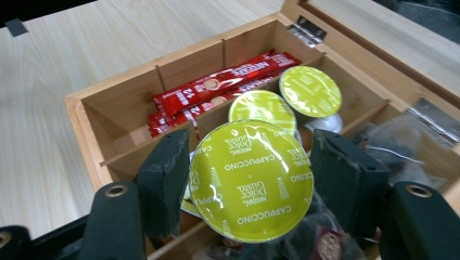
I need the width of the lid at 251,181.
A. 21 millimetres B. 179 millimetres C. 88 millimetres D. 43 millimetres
D
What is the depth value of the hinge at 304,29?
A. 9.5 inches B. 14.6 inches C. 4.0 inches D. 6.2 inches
A
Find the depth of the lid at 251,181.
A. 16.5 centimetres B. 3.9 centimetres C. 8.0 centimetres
C
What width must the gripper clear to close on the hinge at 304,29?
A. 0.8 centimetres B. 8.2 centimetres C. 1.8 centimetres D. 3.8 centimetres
C
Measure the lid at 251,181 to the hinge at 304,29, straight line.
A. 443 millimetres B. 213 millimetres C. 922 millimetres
B
